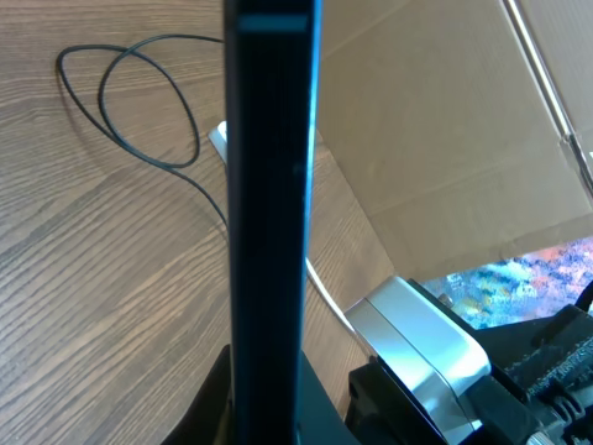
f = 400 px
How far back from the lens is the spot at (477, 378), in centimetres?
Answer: The spot at (477, 378) sits about 12.2 centimetres away.
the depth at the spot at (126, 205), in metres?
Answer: It's about 0.440 metres away.
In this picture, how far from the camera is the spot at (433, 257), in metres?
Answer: 1.015 metres.
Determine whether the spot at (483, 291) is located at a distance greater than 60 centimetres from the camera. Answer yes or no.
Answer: Yes.
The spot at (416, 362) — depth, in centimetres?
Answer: About 12.3 centimetres from the camera.
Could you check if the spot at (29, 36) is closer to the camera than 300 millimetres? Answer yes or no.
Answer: No.
